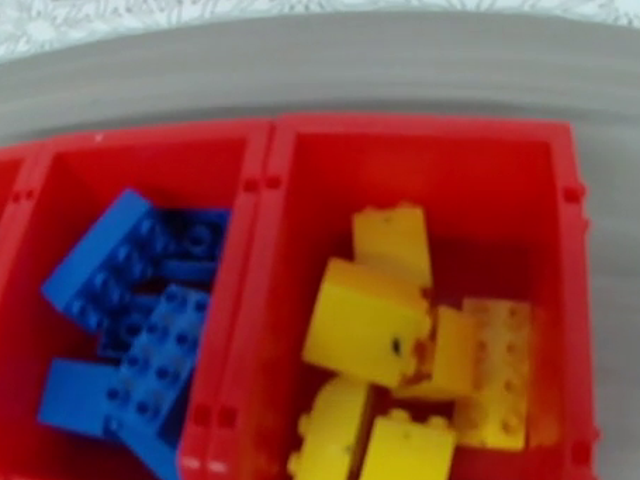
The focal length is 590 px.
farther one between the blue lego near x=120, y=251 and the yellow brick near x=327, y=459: The blue lego
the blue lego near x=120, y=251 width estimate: 33 millimetres
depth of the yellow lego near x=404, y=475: 203 millimetres
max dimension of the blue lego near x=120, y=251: 62 millimetres
